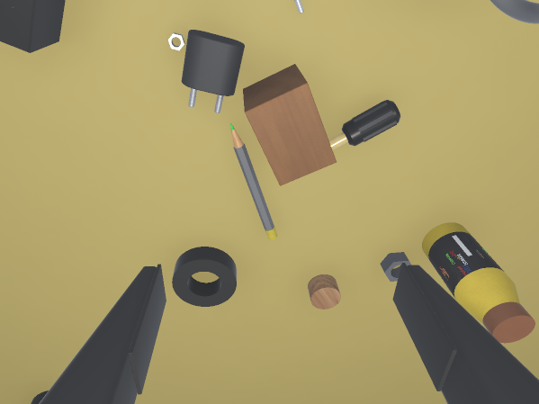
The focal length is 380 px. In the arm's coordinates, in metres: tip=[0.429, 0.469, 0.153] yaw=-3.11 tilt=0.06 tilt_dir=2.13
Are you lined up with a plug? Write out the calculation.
Plug: pixel (211, 65)
Going straight down, the gripper lands at: (256, 121)
Error right in the image ~ -0.027 m
Error up in the image ~ 0.028 m
Image right, in the arm's axes = (cos(yaw), sin(yaw)) = (cos(-3.11), sin(-3.11)) = (-1.000, -0.032)
Image up, in the arm's axes = (-sin(yaw), cos(yaw)) = (0.032, -1.000)
Move = error right * image right + error up * image up = -0.027 * (-1.000, -0.032) + 0.028 * (0.032, -1.000) = (0.028, -0.027) m
New position = tip + move = (0.429, 0.469) + (0.028, -0.027) = (0.457, 0.442) m
Length of the move = sqrt(0.028**2 + (-0.027)**2) = 0.039 m
Lined up (within 0.02 m)? 0.039 >= 0.02, so no
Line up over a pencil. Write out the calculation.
Pencil: pixel (253, 184)
Going straight down, the gripper lands at: (256, 121)
Error right in the image ~ 0.001 m
Error up in the image ~ -0.069 m
Image right, in the arm's axes = (cos(yaw), sin(yaw)) = (cos(-3.11), sin(-3.11)) = (-1.000, -0.032)
Image up, in the arm's axes = (-sin(yaw), cos(yaw)) = (0.032, -1.000)
Move = error right * image right + error up * image up = 0.001 * (-1.000, -0.032) + (-0.069) * (0.032, -1.000) = (-0.003, 0.069) m
New position = tip + move = (0.429, 0.469) + (-0.003, 0.069) = (0.426, 0.538) m
Length of the move = sqrt((-0.003)**2 + 0.069**2) = 0.069 m
Lined up before the move (within 0.02 m)? 0.069 >= 0.02, so no
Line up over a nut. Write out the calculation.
Nut: pixel (172, 44)
Going straight down, the gripper lands at: (256, 121)
Error right in the image ~ -0.055 m
Error up in the image ~ 0.038 m
Image right, in the arm's axes = (cos(yaw), sin(yaw)) = (cos(-3.11), sin(-3.11)) = (-1.000, -0.032)
Image up, in the arm's axes = (-sin(yaw), cos(yaw)) = (0.032, -1.000)
Move = error right * image right + error up * image up = -0.055 * (-1.000, -0.032) + 0.038 * (0.032, -1.000) = (0.056, -0.036) m
New position = tip + move = (0.429, 0.469) + (0.056, -0.036) = (0.485, 0.433) m
Length of the move = sqrt(0.056**2 + (-0.036)**2) = 0.067 m
Lined up before the move (within 0.02 m)? 0.067 >= 0.02, so no
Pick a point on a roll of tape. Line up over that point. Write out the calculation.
Roll of tape: pixel (200, 289)
Going straight down, the gripper lands at: (256, 121)
Error right in the image ~ -0.052 m
Error up in the image ~ -0.184 m
Image right, in the arm's axes = (cos(yaw), sin(yaw)) = (cos(-3.11), sin(-3.11)) = (-1.000, -0.032)
Image up, in the arm's axes = (-sin(yaw), cos(yaw)) = (0.032, -1.000)
Move = error right * image right + error up * image up = -0.052 * (-1.000, -0.032) + (-0.184) * (0.032, -1.000) = (0.046, 0.186) m
New position = tip + move = (0.429, 0.469) + (0.046, 0.186) = (0.475, 0.655) m
Length of the move = sqrt(0.046**2 + 0.186**2) = 0.192 m
Lined up before the move (within 0.02 m)? 0.192 >= 0.02, so no
